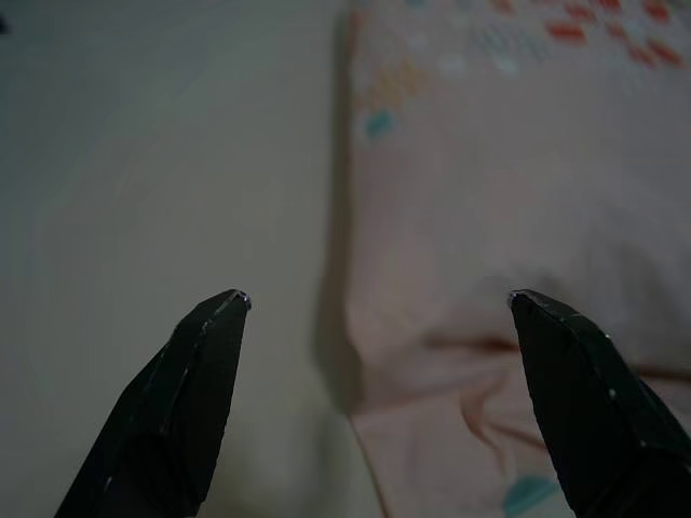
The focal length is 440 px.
point x=523, y=300 depth value - 10.6 centimeters
depth at point x=205, y=328 - 8.3 centimeters
point x=523, y=300 → point x=582, y=428 length - 3.6 centimeters
range to point x=582, y=428 - 7.7 centimeters
point x=642, y=437 depth from viewpoint - 6.4 centimeters
point x=154, y=382 camera range - 7.3 centimeters
Euclidean point x=205, y=328–point x=154, y=382 - 1.4 centimeters
farther from camera (point x=113, y=476 vs point x=472, y=416) - point x=472, y=416
